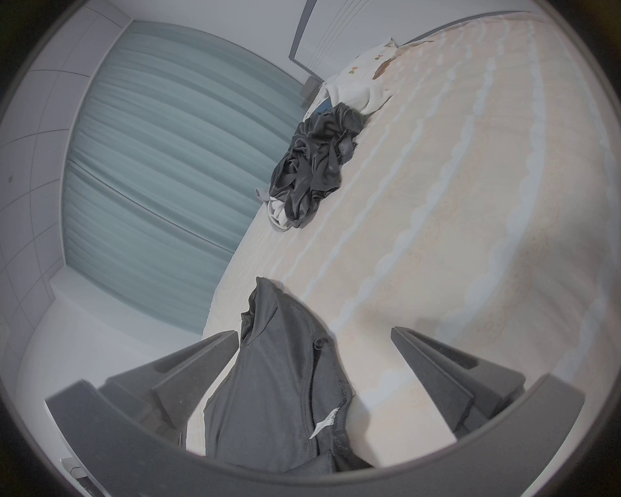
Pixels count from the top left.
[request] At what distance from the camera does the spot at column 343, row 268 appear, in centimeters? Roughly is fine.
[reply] The spot at column 343, row 268 sits about 20 cm away.
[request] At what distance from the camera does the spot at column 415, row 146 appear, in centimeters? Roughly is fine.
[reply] The spot at column 415, row 146 sits about 17 cm away.
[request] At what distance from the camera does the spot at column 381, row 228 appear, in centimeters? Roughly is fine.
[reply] The spot at column 381, row 228 sits about 17 cm away.
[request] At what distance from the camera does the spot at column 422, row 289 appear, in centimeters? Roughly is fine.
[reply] The spot at column 422, row 289 sits about 11 cm away.
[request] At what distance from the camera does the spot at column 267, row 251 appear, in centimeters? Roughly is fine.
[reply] The spot at column 267, row 251 sits about 49 cm away.
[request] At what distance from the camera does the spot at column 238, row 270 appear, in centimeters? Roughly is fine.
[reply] The spot at column 238, row 270 sits about 75 cm away.
